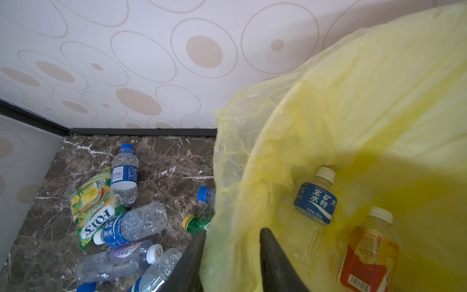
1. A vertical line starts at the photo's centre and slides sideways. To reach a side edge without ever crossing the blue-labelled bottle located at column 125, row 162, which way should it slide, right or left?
right
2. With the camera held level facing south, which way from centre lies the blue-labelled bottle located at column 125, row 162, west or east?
east
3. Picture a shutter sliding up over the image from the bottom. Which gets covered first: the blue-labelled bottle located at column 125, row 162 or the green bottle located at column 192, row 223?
the green bottle
